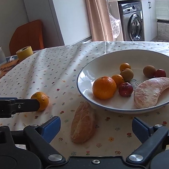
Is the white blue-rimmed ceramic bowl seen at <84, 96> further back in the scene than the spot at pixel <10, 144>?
yes
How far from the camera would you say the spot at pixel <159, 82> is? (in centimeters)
21.6 centimeters
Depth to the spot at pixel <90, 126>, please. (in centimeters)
19.0 centimeters
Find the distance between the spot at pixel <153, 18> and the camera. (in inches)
82.4 inches
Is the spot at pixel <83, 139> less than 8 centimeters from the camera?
no
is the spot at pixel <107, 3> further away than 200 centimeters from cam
no
